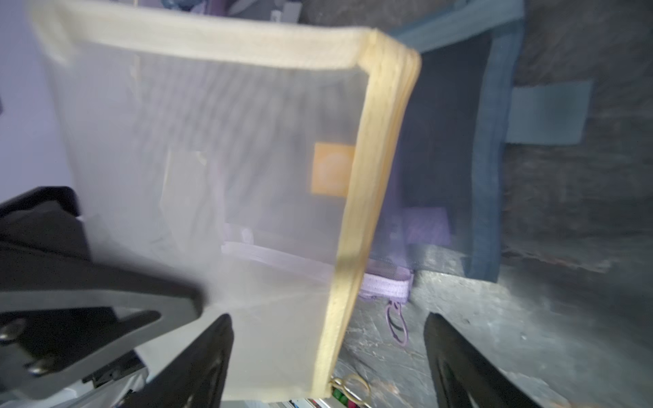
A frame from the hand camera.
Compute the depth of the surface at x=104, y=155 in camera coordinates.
8.5cm

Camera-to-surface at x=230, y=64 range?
7.7cm

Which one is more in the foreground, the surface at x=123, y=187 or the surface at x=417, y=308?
the surface at x=123, y=187

